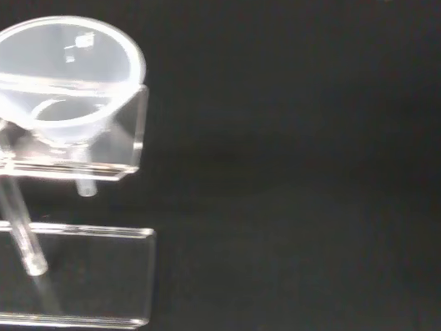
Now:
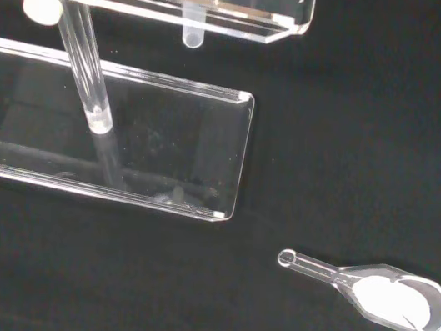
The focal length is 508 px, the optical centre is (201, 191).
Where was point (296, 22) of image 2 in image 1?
[130, 167]
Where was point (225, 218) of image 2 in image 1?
[143, 323]
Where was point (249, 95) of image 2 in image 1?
[152, 230]
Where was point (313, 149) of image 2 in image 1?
[204, 261]
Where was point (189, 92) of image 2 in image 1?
[105, 235]
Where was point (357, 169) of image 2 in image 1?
[239, 271]
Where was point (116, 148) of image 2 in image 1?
[50, 285]
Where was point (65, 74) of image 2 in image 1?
[8, 237]
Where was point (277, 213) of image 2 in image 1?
[182, 313]
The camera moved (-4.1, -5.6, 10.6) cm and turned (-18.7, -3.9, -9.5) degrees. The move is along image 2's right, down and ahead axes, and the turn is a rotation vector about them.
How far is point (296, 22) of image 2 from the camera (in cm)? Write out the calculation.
Match in image 1: (130, 167)
Lens distortion: small
With the camera's turn undone = (130, 167) rotated by (18.7, 3.9, 9.5) degrees = (181, -16)
Parallax in x = 181 − 296 = -115 px
Pixels from centre = 181 − 201 = -20 px
Depth = (focal length × move right − pixels from centre × move ahead) ÷ parallax = (508 × (-4.1) − (-20) × 10.6) ÷ (-115) = (-2082.8 − (-212)) ÷ (-115) = -1870.8 ÷ (-115) = 16.3 cm
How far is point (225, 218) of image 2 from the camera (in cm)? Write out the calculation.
Match in image 1: (143, 323)
Lens distortion: small
With the camera's turn undone = (143, 323) rotated by (18.7, 3.9, 9.5) degrees = (172, 147)
Parallax in y = 147 − 218 = -71 px
Pixels from centre = 147 − 191 = -44 px
Depth = (focal length × move down − pixels from centre × move ahead) ÷ parallax = (508 × (-5.6) − (-44) × 10.6) ÷ (-71) = (-2844.8 − (-466.4)) ÷ (-71) = -2378.4 ÷ (-71) = 33.5 cm
